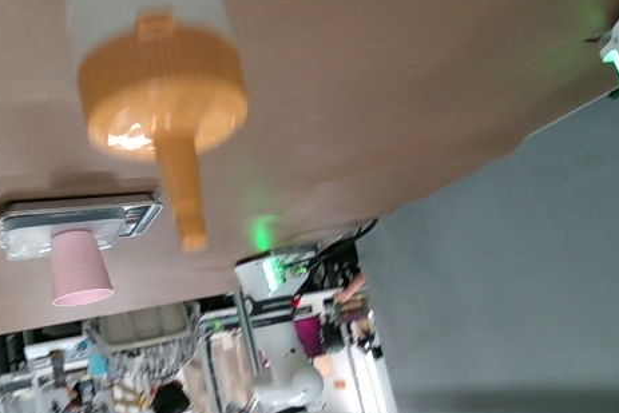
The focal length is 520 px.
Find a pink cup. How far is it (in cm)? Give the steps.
Pixel: (80, 277)
Edge pixels: (80, 230), (83, 303)
Span in pixels = sqrt((83 - 80)^2 + (303 - 230)^2) = 73 px
Real span: about 9.4 cm
Distance = focal length * real span / span in pixels = 520 * 9.4 / 73 = 67.0 cm
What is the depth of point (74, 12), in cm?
21.4
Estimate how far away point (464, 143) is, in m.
0.79
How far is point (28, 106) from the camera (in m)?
0.42
